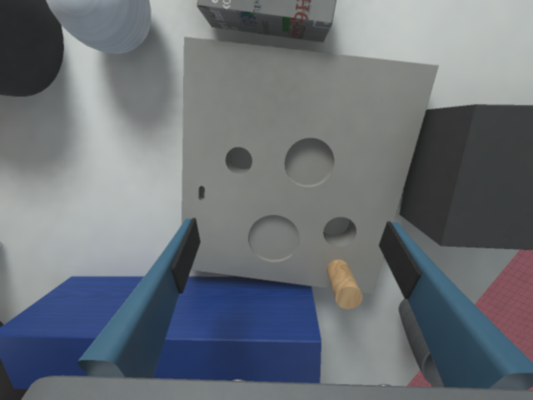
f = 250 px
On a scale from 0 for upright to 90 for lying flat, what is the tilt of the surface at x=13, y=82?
around 0°

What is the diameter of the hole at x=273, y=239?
around 4 centimetres

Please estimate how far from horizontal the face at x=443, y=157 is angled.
around 90°

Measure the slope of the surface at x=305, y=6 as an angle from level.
around 0°

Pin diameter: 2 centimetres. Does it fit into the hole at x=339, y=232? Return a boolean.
true

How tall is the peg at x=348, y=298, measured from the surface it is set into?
around 4 centimetres

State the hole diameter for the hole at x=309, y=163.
around 4 centimetres

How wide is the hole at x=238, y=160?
around 2 centimetres

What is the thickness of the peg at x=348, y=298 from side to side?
around 2 centimetres

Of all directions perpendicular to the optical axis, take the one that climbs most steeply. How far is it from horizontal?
around 17°

